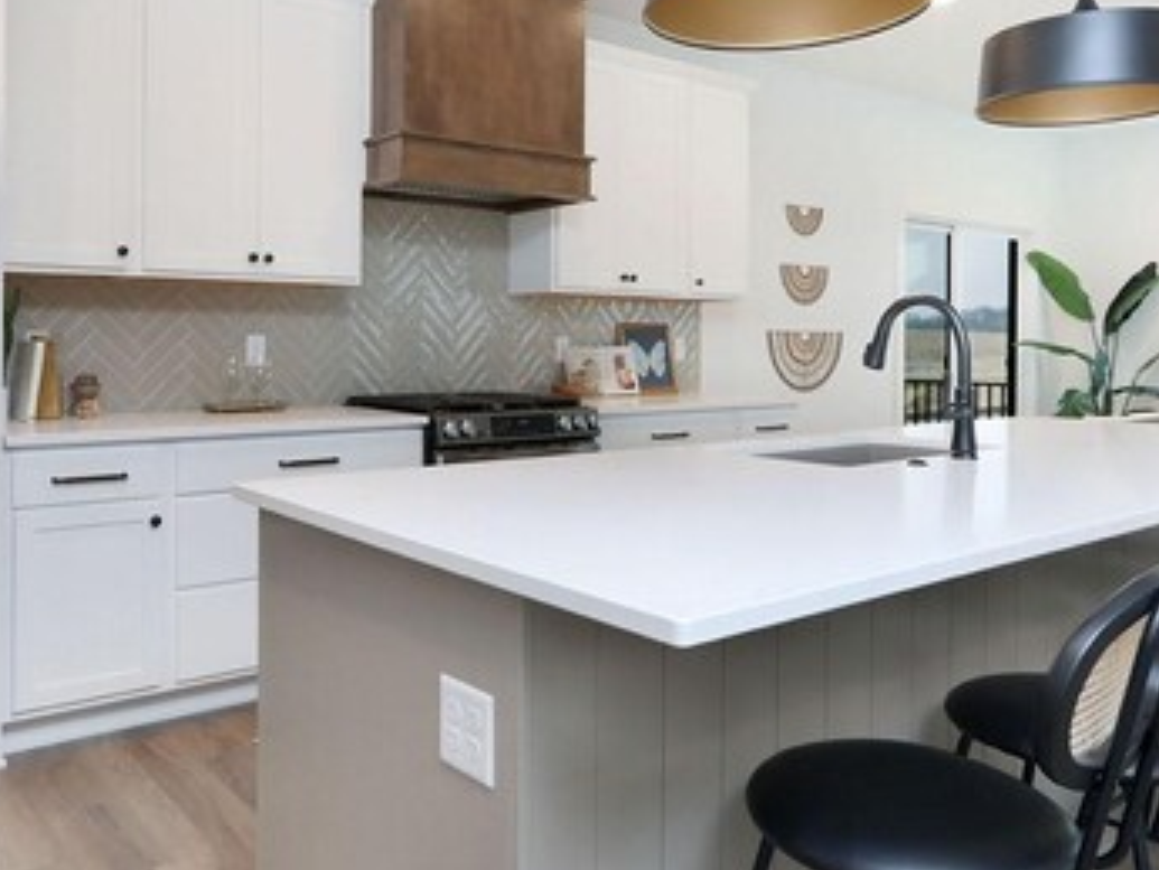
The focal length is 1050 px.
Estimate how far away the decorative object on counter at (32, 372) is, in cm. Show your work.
Edges: (35, 332), (35, 422)
Actual size ~ 28.6 cm
Size in the image = 422 - 332 = 90 px
Depth = focal length * actual size / size in the image = 1050 * 28.6 / 90 = 333.7 cm
